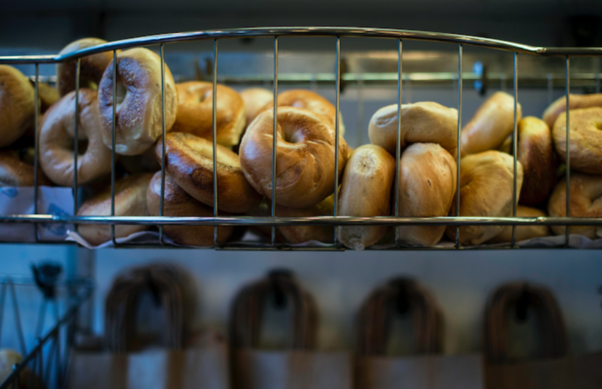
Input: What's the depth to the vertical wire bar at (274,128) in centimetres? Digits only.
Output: 44.0
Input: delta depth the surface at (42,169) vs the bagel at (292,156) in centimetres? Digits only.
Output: 11.9
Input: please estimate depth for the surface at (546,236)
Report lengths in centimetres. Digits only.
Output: 53.6
